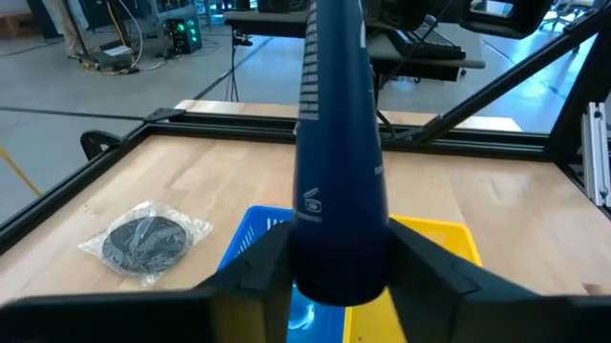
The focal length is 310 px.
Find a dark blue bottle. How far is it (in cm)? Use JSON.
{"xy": [342, 236], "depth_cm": 8.5}
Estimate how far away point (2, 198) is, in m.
1.73
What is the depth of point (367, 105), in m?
0.09
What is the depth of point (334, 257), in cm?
8.6
